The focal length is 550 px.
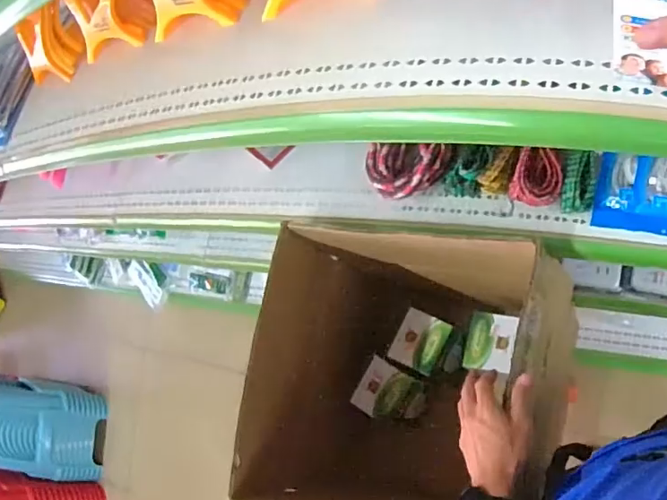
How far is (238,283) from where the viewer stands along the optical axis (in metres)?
2.095

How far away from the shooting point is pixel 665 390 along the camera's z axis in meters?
1.350

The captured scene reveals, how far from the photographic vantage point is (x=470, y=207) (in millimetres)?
778

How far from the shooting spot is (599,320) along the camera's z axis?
4.255 ft

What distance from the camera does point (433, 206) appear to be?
803 millimetres

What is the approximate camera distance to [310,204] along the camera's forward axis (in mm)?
929

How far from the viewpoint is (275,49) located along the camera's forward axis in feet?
1.938

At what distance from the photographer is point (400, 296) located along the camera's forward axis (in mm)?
1072
